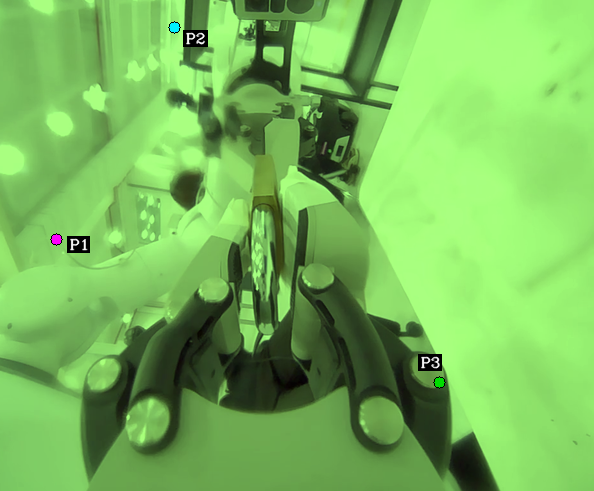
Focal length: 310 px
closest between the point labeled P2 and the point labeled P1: The point labeled P1.
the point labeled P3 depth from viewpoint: 7 centimeters.
